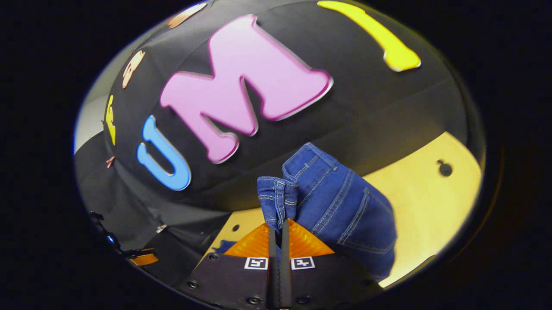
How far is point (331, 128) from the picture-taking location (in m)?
0.32

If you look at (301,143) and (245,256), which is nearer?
(245,256)

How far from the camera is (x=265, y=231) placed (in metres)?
0.11

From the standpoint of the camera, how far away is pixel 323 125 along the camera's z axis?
12.37 inches

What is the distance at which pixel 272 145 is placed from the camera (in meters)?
0.36

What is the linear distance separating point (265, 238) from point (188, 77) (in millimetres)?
435

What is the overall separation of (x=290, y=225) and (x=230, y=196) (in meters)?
0.47

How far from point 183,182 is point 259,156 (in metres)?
0.39

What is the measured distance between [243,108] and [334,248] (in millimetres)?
348

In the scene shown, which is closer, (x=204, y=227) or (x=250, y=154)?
(x=250, y=154)

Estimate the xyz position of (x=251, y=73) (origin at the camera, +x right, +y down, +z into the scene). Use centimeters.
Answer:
(-5.9, -22.2, 25.8)

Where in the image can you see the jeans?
[336, 202]

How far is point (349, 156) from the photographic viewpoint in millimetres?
360

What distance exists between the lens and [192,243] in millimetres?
634

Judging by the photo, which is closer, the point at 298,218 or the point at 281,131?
the point at 298,218

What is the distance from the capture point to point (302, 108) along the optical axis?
0.30 metres

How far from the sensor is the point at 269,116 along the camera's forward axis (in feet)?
1.04

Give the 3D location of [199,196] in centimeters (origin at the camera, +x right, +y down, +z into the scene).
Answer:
(-35.6, 20.0, 54.3)
